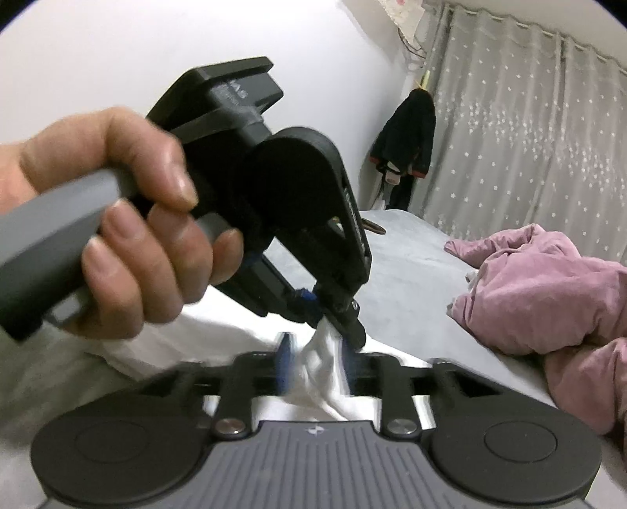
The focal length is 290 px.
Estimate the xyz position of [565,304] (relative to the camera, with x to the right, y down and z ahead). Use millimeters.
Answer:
(300, 41, 253)

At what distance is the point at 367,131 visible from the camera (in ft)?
6.923

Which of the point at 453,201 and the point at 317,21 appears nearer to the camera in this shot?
the point at 317,21

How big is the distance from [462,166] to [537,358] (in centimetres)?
214.4

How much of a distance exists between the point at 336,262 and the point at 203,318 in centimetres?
12.7

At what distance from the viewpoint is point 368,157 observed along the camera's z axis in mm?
2288

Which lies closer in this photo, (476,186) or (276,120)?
(276,120)

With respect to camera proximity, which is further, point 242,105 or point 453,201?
point 453,201

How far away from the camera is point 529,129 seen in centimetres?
165.1

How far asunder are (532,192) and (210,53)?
229.7 cm

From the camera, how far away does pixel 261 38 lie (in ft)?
3.345

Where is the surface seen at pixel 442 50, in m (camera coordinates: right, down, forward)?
(1.151, -1.999, 1.896)

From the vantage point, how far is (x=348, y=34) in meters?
1.398

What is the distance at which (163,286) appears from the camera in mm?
97

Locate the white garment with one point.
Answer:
(325,364)

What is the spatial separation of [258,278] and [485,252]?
887 millimetres

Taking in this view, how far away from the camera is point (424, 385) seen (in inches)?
3.16

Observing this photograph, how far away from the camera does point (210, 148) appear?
11.9 cm

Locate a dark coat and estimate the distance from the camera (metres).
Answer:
(412,132), 1.961 metres
